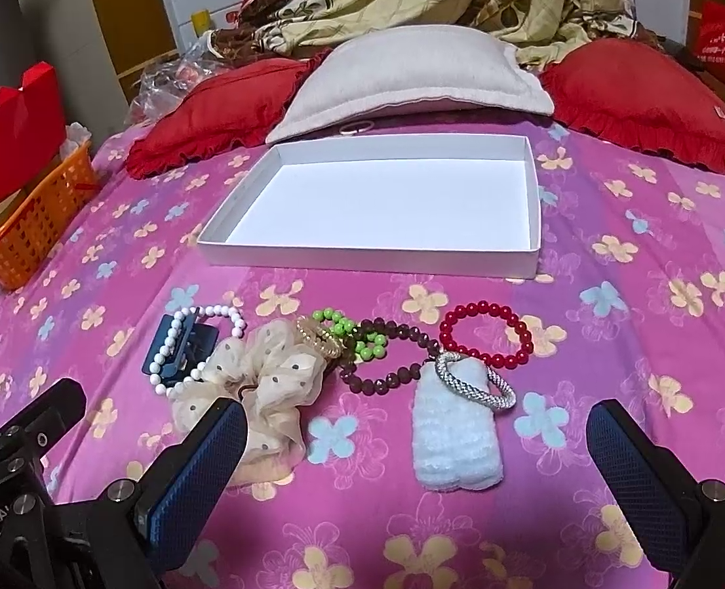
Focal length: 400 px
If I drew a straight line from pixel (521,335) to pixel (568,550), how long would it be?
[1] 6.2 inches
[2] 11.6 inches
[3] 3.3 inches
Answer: [1]
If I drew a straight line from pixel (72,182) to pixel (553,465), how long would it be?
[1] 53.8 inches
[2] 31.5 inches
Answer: [2]
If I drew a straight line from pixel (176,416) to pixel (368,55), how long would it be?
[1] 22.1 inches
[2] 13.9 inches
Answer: [1]
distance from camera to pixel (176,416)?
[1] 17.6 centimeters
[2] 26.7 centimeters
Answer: [2]
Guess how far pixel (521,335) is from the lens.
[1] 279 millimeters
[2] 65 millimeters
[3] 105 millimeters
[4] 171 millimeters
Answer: [1]
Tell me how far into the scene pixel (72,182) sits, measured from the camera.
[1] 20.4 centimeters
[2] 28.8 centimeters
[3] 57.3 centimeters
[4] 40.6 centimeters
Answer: [3]
